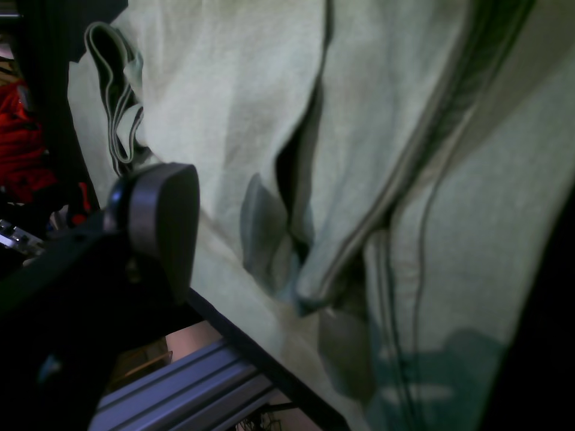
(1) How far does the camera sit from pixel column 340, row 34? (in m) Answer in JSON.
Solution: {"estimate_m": 0.108}
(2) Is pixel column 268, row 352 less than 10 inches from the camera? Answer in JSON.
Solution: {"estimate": true}
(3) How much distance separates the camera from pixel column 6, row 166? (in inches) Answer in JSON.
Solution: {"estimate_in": 48.4}
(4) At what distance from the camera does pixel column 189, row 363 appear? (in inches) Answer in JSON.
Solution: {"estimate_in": 13.4}
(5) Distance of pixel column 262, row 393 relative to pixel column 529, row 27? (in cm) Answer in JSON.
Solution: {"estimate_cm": 35.4}
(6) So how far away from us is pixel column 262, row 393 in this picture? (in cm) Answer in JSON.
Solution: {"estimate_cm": 33.3}
